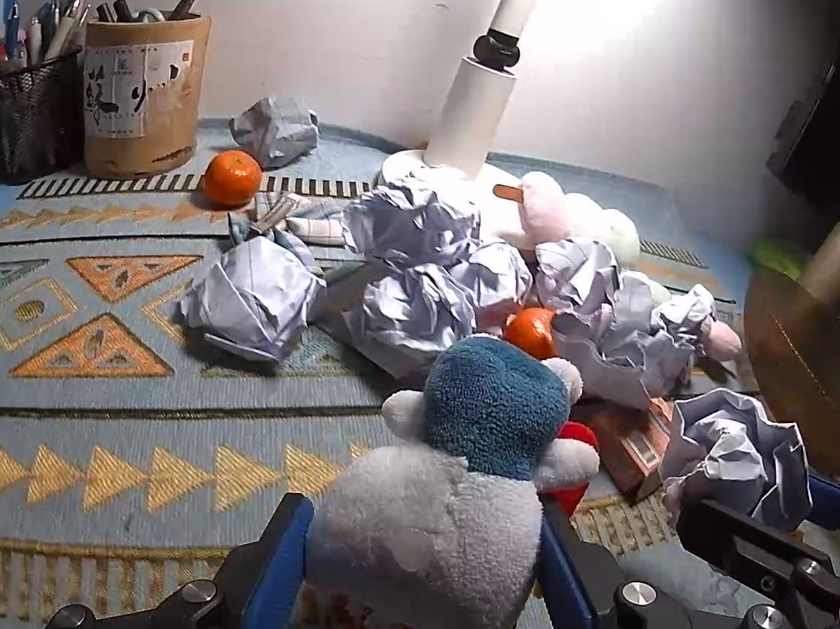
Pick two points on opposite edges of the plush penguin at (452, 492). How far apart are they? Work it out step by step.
True size ≈ 4.4 cm
Edges: (370, 451), (539, 537)
Size in pixels = sqrt((539 - 370)^2 + (537 - 451)^2) = 190 px
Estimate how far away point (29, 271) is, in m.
0.191
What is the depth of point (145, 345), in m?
0.188
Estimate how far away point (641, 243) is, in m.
0.444
